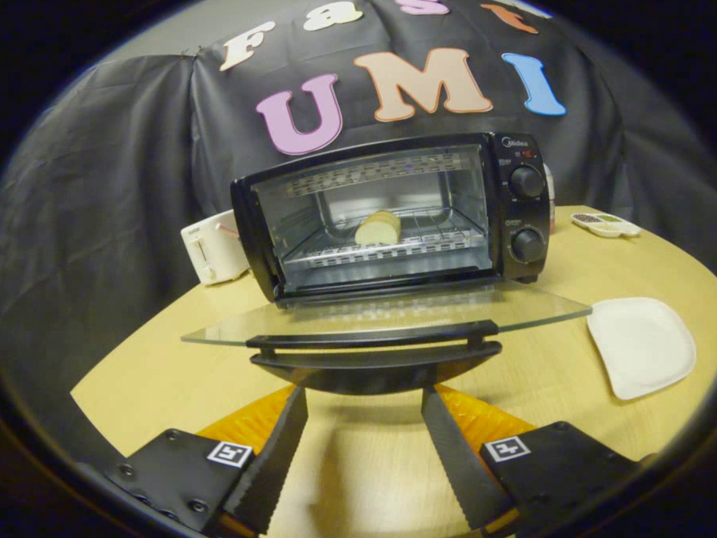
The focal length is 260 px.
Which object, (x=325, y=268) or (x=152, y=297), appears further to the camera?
(x=152, y=297)

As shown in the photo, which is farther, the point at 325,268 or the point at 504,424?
the point at 325,268

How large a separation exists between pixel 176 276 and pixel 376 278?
2.511 feet

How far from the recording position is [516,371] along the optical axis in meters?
0.159

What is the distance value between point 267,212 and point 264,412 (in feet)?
0.826

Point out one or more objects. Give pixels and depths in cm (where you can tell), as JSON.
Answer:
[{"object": "white square plate", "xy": [641, 345]}, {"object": "little dish", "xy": [605, 223]}, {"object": "wire rack", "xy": [401, 245]}, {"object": "small white toaster", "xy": [213, 246], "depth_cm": 47.2}]

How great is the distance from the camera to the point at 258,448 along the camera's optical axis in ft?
0.224

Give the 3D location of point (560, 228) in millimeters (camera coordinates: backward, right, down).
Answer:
(-430, 435, -110)

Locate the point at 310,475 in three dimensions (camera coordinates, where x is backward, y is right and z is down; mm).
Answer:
(-106, -32, 143)

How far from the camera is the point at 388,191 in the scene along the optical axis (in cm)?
43.8

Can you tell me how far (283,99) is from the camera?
63.0 centimetres

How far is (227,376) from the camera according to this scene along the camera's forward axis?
0.222m

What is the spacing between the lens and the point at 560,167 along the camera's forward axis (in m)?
0.538

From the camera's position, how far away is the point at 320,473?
107 millimetres

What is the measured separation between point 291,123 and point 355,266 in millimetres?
644

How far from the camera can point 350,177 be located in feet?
0.988

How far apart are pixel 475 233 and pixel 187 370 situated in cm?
39.6

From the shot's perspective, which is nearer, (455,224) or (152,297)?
(455,224)
